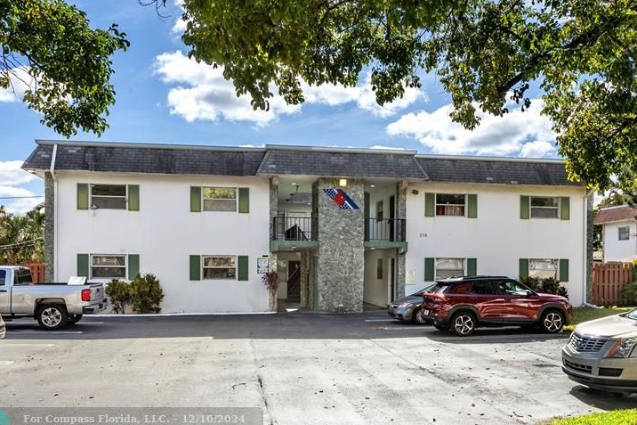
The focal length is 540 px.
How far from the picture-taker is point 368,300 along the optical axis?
1073 inches

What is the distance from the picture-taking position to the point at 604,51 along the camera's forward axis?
26.8ft

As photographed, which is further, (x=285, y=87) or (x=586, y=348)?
(x=285, y=87)

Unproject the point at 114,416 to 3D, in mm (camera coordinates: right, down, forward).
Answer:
(-2662, 2658, 7111)

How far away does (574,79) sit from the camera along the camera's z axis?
35.5 ft

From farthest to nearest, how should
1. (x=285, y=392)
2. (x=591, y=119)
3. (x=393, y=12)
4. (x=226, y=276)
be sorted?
(x=226, y=276)
(x=591, y=119)
(x=285, y=392)
(x=393, y=12)

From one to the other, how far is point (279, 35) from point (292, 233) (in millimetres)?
16421

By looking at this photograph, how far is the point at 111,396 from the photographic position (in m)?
8.12

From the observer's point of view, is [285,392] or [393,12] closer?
[393,12]

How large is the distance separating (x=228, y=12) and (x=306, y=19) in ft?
5.74

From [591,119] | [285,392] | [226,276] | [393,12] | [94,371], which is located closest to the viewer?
[393,12]

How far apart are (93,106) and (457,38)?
21.3 ft

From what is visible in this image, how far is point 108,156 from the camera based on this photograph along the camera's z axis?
20.4 meters

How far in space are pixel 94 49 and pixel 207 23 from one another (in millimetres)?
2595

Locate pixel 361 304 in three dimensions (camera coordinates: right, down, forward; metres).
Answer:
(1.72, 3.65, 21.42)

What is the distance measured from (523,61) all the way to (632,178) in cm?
771

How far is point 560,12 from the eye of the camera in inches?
346

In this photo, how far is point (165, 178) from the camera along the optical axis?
20.9 metres

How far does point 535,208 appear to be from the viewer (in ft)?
75.2

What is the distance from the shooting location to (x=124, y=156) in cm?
2053

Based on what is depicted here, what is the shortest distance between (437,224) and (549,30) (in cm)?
1411

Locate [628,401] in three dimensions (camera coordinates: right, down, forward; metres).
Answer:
(4.55, 2.77, 7.83)
